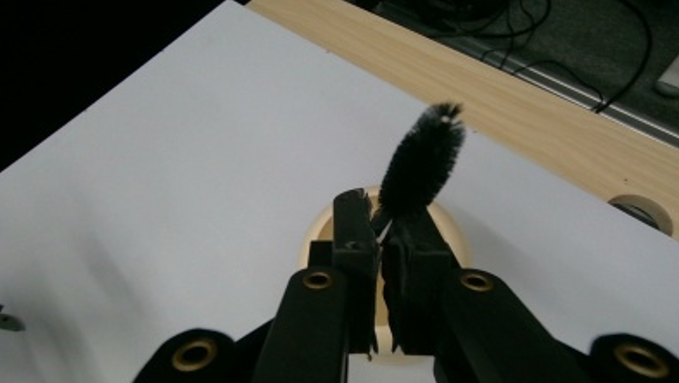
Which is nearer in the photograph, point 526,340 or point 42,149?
point 526,340

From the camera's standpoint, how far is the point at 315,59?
0.428 metres

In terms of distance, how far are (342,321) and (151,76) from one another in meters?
0.505

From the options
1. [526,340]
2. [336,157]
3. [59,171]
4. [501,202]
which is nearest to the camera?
[526,340]

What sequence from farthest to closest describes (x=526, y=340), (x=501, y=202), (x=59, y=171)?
(x=59, y=171)
(x=501, y=202)
(x=526, y=340)

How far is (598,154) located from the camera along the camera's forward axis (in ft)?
1.146

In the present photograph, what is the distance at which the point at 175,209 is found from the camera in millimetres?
372

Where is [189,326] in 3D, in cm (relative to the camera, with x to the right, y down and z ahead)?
(-12.7, 11.5, 31.4)

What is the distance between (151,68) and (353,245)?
0.501m

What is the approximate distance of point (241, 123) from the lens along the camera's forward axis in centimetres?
40.5

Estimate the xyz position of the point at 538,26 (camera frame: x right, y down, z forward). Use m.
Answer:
(0.742, -0.616, 1.401)

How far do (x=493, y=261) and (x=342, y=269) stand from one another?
248 millimetres

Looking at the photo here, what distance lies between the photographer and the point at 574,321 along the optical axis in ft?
0.856

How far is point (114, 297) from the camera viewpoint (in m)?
0.341

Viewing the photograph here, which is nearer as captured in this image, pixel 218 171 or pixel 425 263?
pixel 425 263

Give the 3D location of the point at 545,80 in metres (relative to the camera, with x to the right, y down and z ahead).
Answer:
(0.708, -0.384, 1.293)

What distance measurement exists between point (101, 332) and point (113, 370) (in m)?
0.038

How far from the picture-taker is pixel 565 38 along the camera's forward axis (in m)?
1.351

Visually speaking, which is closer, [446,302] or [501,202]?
[446,302]

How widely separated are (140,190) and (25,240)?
137 millimetres

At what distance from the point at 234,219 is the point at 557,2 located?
161.0 centimetres

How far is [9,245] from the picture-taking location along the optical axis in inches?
15.54

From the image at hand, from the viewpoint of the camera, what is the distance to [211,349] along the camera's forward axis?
0.190ft
